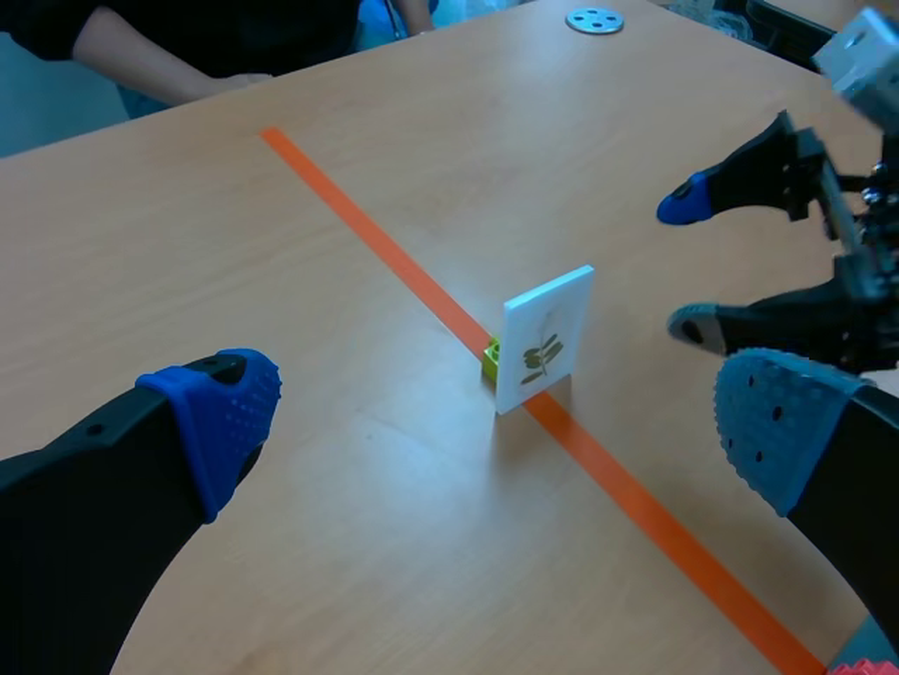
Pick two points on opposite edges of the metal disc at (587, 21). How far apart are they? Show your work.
Actual span: about 7.1 cm
Edge pixels: (566, 21), (622, 21)
Apparent span = 622 - 566 = 56 px
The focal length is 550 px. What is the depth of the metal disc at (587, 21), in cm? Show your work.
Distance = focal length * actual span / apparent span = 550 * 7.1 / 56 = 69.7 cm
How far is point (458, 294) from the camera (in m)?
0.402
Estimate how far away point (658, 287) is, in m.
0.413
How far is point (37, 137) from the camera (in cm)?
79.2
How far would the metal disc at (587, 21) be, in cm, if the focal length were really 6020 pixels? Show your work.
Distance = focal length * actual span / apparent span = 6020 * 7.1 / 56 = 763.2 cm
